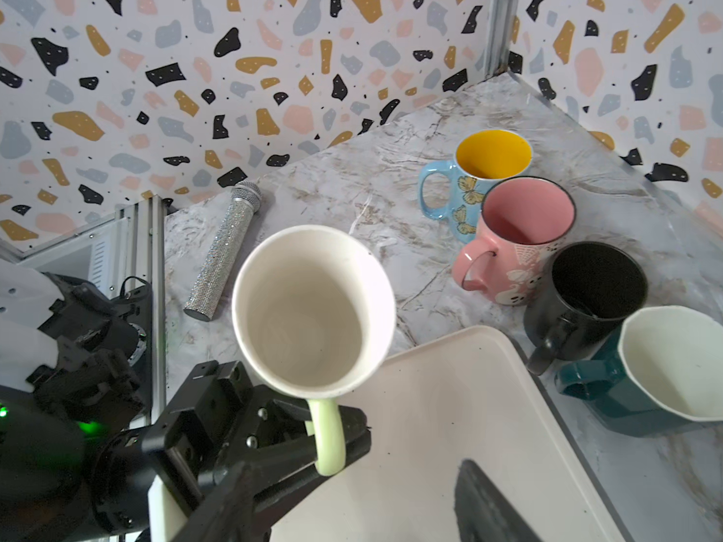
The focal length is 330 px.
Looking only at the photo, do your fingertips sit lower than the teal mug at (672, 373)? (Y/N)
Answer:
Y
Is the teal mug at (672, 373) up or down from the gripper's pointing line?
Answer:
down
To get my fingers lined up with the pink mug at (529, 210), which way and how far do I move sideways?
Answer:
200 millimetres right
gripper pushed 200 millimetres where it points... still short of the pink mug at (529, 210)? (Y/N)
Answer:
Y
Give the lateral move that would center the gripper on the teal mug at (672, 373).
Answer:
274 millimetres right
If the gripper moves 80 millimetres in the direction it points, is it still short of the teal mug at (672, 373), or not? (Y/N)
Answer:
Y
